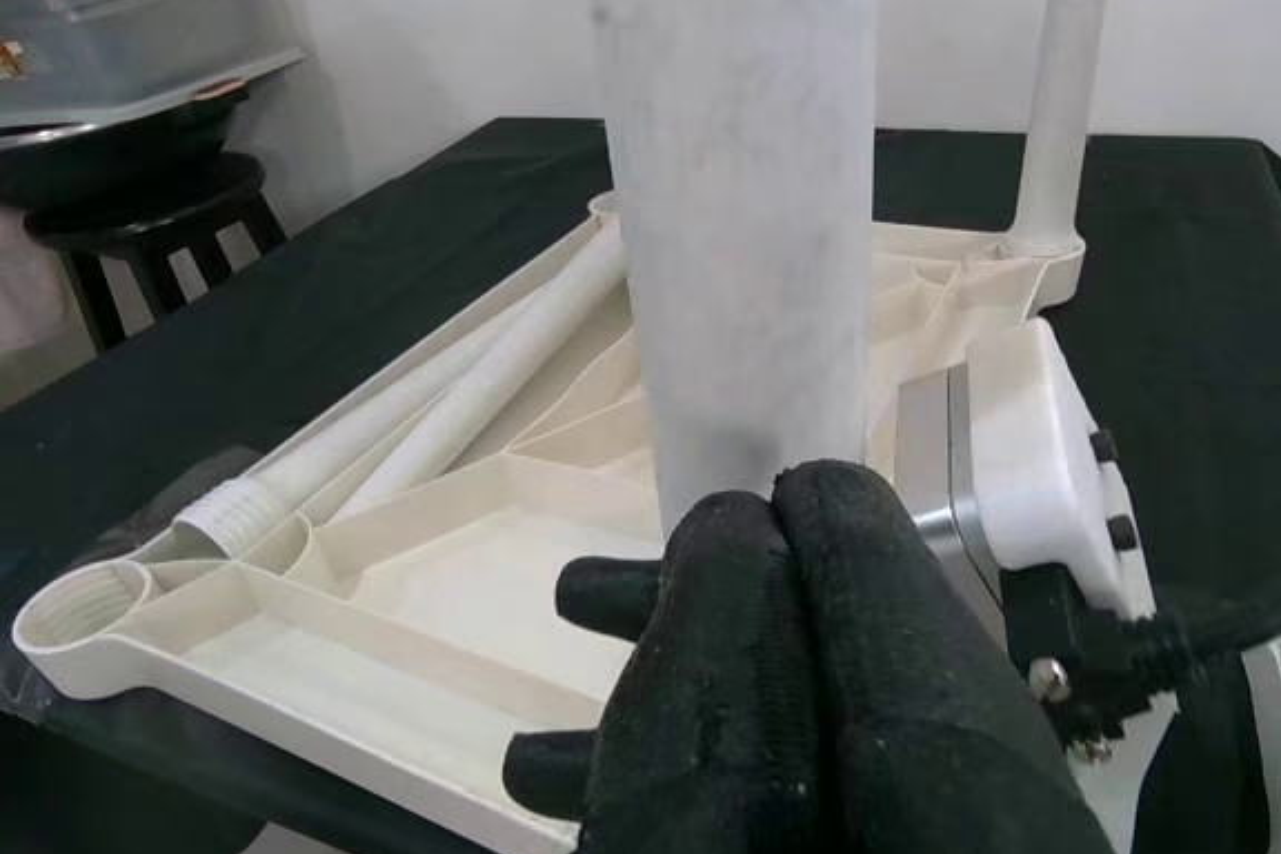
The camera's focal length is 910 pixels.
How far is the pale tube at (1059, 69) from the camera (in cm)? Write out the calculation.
Physical size: about 3.5 cm
Edges: (1038, 67), (1096, 74)
Size in the image = sqrt((1096 - 1038)^2 + (74 - 67)^2) = 58 px
Distance from the camera = focal length * physical size / size in the image = 910 * 3.5 / 58 = 54.9 cm
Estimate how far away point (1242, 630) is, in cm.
16.5
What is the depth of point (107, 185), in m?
0.929
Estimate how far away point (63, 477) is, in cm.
57.1
